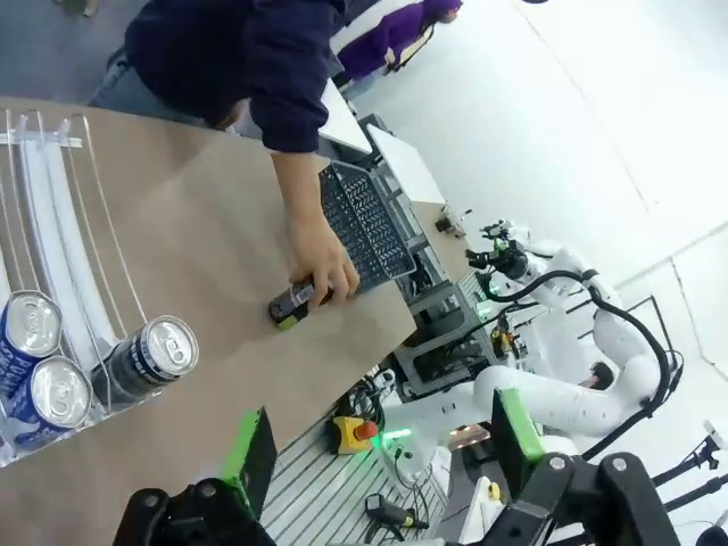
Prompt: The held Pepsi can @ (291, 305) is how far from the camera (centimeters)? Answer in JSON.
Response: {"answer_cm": 65.6}

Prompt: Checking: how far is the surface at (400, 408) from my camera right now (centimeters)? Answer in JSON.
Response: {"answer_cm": 106.9}

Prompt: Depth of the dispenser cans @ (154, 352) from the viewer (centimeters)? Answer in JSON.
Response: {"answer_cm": 30.5}

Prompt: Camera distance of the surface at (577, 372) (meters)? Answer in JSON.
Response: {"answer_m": 2.479}

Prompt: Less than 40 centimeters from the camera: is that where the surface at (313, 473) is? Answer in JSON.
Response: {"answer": false}

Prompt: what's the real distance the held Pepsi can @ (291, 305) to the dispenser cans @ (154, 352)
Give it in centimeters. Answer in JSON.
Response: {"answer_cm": 35.6}

